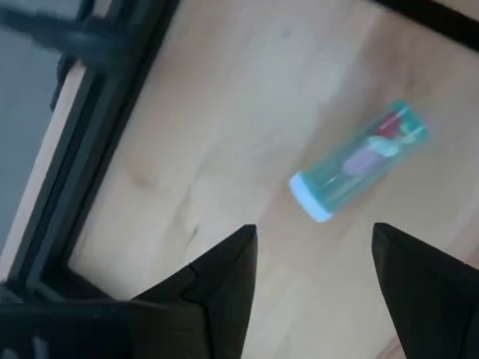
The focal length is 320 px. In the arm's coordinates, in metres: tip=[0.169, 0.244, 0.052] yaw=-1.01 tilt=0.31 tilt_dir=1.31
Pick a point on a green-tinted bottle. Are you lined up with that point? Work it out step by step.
Green-tinted bottle: pixel (356, 172)
Going straight down, the gripper lands at: (326, 213)
Gap right in the picture: about 0.013 m
Gap up in the picture: about 0.018 m
Picture right, in the arm's axes = (cos(yaw), sin(yaw)) = (cos(-1.01), sin(-1.01)) = (0.532, -0.847)
Picture up, in the arm's axes = (-sin(yaw), cos(yaw)) = (0.847, 0.532)
Move = gap right * picture right + gap up * picture up = 0.013 * (0.532, -0.847) + 0.018 * (0.847, 0.532) = (0.022, -0.001) m
Target = tip + move = (0.169, 0.244) + (0.022, -0.001) = (0.191, 0.243) m
Distance to move = sqrt(0.022^2 + (-0.001)^2) = 0.022 m
Lined up (within 0.02 m)? 0.022 >= 0.02, so no
